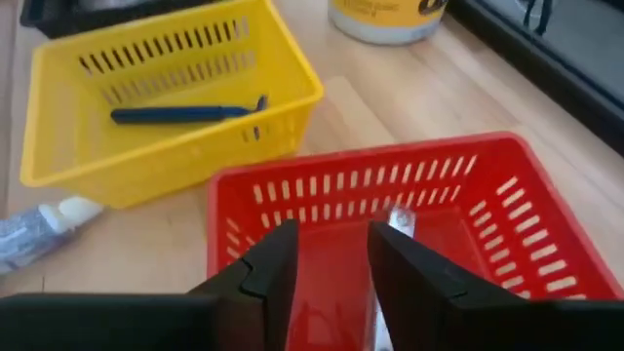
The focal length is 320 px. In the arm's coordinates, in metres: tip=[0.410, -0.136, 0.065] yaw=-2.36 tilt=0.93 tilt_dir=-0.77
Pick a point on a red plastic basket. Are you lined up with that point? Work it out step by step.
Red plastic basket: pixel (497, 222)
Where the gripper would land, going straight down: (333, 287)
Offset right in the picture ≈ 0.086 m
Offset up in the picture ≈ 0.026 m
Picture right, in the arm's axes = (cos(yaw), sin(yaw)) = (cos(-2.36), sin(-2.36)) = (-0.710, -0.704)
Picture up, in the arm's axes = (-sin(yaw), cos(yaw)) = (0.704, -0.710)
Move = offset right * picture right + offset up * picture up = 0.086 * (-0.710, -0.704) + 0.026 * (0.704, -0.710) = (-0.043, -0.079) m
Goal = tip + move = (0.410, -0.136) + (-0.043, -0.079) = (0.367, -0.215) m
Distance to move = sqrt((-0.043)^2 + (-0.079)^2) = 0.090 m
Lined up (within 0.02 m)? 0.090 >= 0.02, so no
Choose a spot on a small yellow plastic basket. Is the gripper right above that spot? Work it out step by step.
Small yellow plastic basket: pixel (211, 54)
Where the gripper would land, going straight down: (333, 287)
Offset right in the picture ≈ -0.087 m
Offset up in the picture ≈ 0.162 m
Picture right, in the arm's axes = (cos(yaw), sin(yaw)) = (cos(-2.36), sin(-2.36)) = (-0.710, -0.704)
Picture up, in the arm's axes = (-sin(yaw), cos(yaw)) = (0.704, -0.710)
Move = offset right * picture right + offset up * picture up = -0.087 * (-0.710, -0.704) + 0.162 * (0.704, -0.710) = (0.176, -0.054) m
Goal = tip + move = (0.410, -0.136) + (0.176, -0.054) = (0.586, -0.190) m
Distance to move = sqrt(0.176^2 + (-0.054)^2) = 0.184 m
Lined up (within 0.02 m)? 0.184 >= 0.02, so no
